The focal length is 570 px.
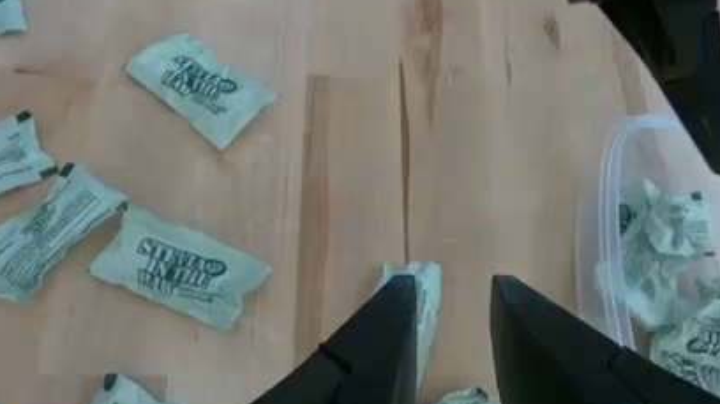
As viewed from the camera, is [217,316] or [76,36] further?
[76,36]

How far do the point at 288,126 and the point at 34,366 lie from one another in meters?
0.131

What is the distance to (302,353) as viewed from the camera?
21.8 centimetres

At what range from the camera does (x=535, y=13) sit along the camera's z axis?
0.305 meters

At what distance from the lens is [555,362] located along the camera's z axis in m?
0.073

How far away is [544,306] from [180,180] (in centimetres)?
18.3

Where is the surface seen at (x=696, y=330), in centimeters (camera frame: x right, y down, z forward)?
(13.6, 5.2, 22.0)

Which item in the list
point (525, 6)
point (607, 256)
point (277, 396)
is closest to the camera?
point (277, 396)

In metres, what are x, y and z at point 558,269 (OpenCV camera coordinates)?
(0.087, 0.029, 0.245)

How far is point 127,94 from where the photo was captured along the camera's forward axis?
0.254 metres

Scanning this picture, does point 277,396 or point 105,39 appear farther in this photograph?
point 105,39

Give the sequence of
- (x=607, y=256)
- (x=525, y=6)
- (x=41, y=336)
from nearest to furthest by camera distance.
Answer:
(x=41, y=336) < (x=607, y=256) < (x=525, y=6)

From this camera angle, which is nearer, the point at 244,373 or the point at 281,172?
the point at 244,373

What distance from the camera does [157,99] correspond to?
255 mm

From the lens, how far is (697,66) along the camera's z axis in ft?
0.527

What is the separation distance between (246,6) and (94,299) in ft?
0.491

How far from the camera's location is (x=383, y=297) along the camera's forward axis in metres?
0.096

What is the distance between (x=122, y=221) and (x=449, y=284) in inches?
5.11

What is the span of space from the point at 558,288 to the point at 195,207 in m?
0.155

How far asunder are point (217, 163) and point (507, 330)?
0.579ft

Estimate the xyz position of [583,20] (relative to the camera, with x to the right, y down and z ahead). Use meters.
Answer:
(0.123, -0.100, 0.308)

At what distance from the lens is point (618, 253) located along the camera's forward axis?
235 millimetres

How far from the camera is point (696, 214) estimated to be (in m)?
0.255
